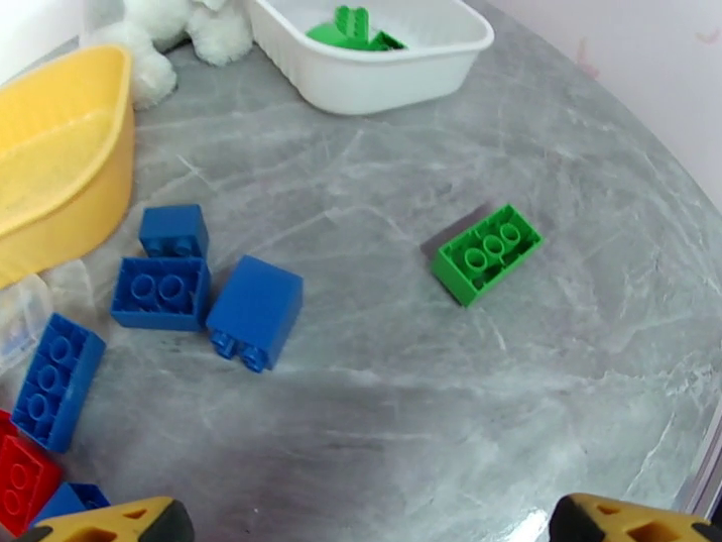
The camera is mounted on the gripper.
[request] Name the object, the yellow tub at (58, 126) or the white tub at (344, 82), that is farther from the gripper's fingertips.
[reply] The yellow tub.
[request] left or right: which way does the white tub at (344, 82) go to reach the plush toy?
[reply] Left.
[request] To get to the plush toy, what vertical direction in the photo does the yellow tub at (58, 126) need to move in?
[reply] Up.
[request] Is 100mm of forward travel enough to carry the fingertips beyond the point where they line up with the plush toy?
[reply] Nope.
